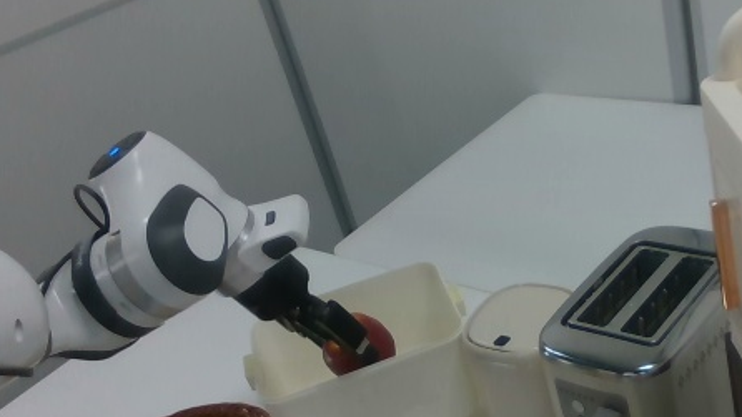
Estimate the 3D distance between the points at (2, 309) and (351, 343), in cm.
43.5
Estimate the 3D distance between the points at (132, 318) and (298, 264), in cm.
20.5
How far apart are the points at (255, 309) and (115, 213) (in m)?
0.193
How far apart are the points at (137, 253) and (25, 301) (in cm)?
18.5
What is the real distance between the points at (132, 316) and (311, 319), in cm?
20.9
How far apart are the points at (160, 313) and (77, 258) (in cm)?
9.5
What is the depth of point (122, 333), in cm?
92.7
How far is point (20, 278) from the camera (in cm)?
70.8
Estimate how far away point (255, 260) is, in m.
1.007
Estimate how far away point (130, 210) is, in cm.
90.4
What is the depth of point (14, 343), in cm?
68.8
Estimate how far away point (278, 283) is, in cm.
104.3
